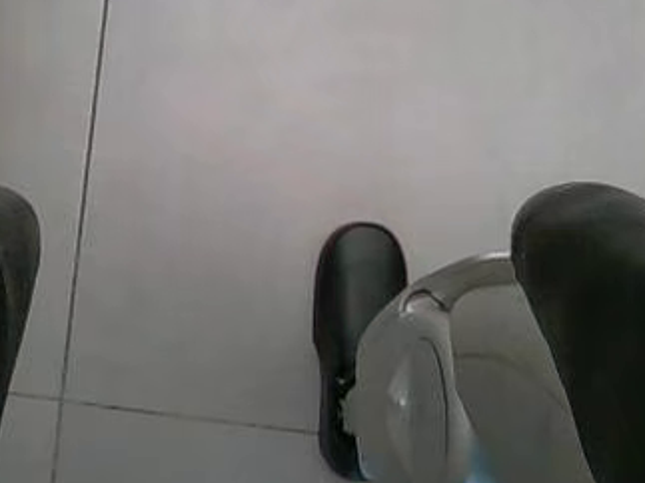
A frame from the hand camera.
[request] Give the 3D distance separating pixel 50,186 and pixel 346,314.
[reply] 251 millimeters
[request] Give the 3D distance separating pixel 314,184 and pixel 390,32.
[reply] 132 millimeters
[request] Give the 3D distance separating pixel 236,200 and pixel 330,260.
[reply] 87 millimeters
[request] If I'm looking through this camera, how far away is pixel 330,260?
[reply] It's about 645 millimeters away.
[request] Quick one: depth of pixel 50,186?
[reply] That's 621 millimeters.
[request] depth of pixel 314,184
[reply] That's 639 millimeters.
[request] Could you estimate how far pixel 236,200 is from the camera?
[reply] Close to 635 millimeters.
